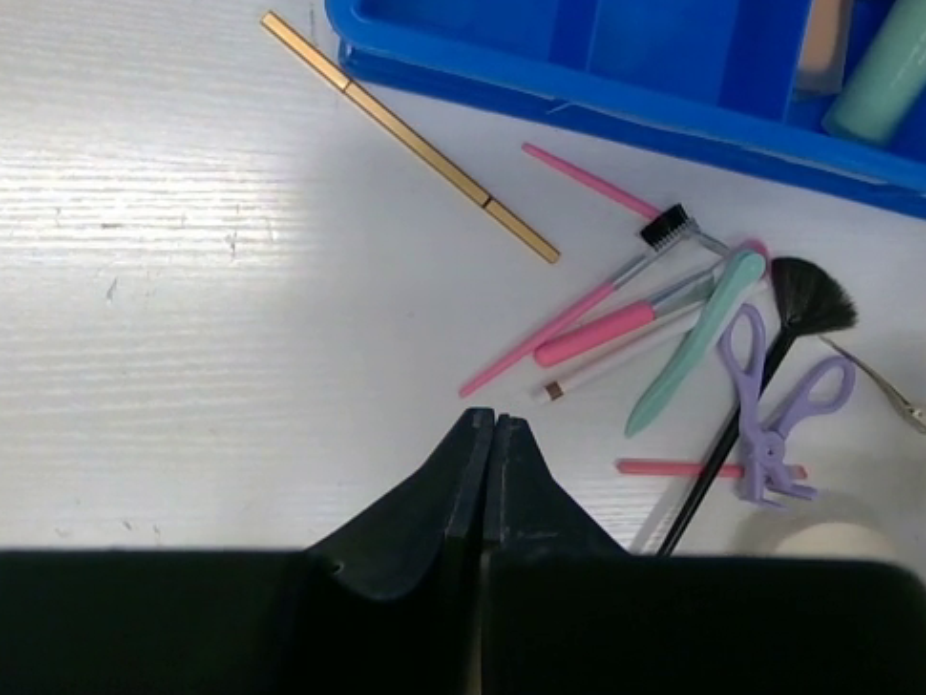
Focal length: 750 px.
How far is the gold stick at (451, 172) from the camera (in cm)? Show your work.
Actual size: about 15.4 cm
Endpoints: (264, 16), (555, 260)
Apparent size = sqrt((555 - 264)^2 + (260 - 16)^2) = 380 px
Distance from the camera = focal length * actual size / apparent size = 750 * 15.4 / 380 = 30.4 cm
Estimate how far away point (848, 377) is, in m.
0.39
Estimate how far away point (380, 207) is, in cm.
31.7
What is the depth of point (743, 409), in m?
0.36
